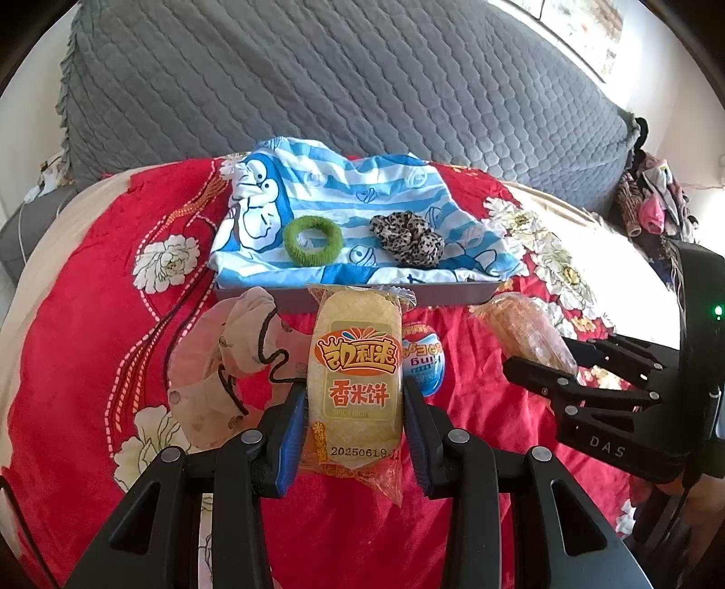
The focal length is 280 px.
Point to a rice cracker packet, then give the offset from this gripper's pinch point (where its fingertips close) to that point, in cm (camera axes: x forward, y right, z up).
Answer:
(356,354), offset (-1.8, -0.1, 1.7)

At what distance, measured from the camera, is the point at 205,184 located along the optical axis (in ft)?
1.214

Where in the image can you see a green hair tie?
[313, 239]

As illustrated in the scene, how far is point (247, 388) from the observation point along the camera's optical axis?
0.213m

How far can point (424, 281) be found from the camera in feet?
0.878

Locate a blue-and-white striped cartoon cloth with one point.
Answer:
(362, 199)

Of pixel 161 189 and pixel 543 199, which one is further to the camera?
pixel 543 199

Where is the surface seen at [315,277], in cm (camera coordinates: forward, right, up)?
(24.6, -3.8, 2.9)

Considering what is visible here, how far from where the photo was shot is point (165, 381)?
193 millimetres

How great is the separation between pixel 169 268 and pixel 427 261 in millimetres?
292

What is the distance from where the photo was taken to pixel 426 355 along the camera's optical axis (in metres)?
0.214

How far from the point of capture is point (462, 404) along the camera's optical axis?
8.84 inches

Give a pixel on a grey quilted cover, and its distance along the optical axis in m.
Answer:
(344, 81), 0.459 m

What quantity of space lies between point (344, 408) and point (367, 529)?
12.6cm

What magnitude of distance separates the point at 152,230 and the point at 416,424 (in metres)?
0.370

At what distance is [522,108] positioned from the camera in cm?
54.9

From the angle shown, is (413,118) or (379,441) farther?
(413,118)

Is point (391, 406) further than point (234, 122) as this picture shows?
No

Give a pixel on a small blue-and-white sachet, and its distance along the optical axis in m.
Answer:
(426, 362), 0.212 m

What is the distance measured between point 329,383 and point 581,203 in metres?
1.305

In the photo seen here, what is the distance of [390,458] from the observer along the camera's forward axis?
102mm

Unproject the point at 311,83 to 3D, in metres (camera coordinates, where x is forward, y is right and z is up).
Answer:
(0.444, -0.099, 0.483)

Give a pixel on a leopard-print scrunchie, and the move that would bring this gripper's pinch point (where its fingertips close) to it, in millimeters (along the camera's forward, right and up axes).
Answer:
[408,238], offset (185, 58, 119)
